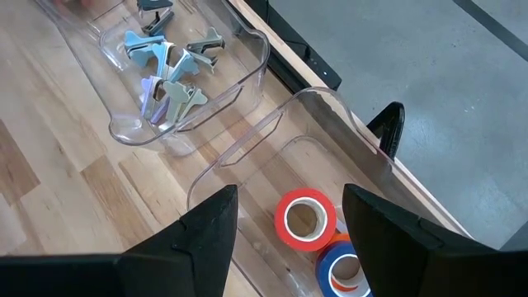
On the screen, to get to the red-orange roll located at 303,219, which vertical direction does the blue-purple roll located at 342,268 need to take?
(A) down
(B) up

(B)

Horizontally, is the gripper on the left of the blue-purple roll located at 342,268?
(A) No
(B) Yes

(B)

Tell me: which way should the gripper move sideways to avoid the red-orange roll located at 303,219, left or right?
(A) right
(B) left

(B)

